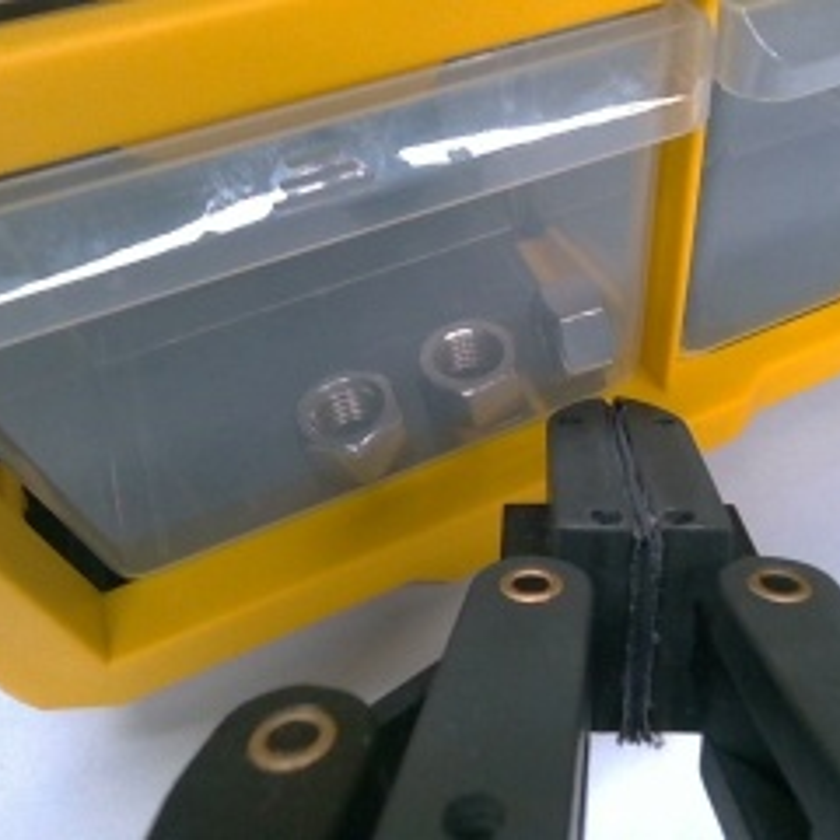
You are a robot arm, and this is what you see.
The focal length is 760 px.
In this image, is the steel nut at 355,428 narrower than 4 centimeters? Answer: Yes
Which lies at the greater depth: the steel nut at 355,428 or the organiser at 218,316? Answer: From the camera's viewpoint, the farther of the steel nut at 355,428 and the organiser at 218,316 is the steel nut.
